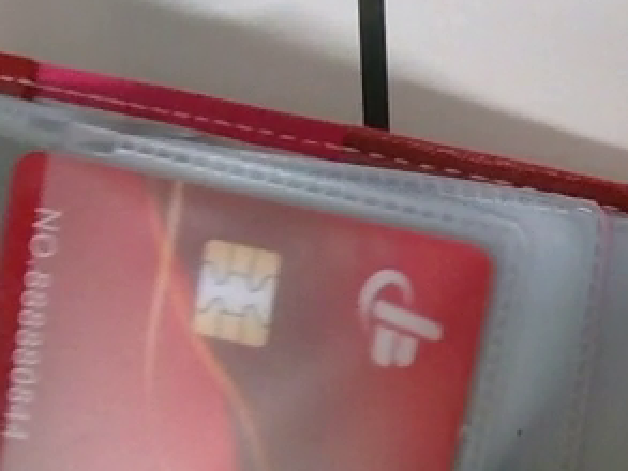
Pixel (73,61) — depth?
Estimated at 5.6 in.
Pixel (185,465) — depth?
Estimated at 3.9 in.
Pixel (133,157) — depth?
Estimated at 3.8 in.
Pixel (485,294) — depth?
Estimated at 3.3 in.
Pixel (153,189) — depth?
Estimated at 3.8 in.
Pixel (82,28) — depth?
Estimated at 5.5 in.
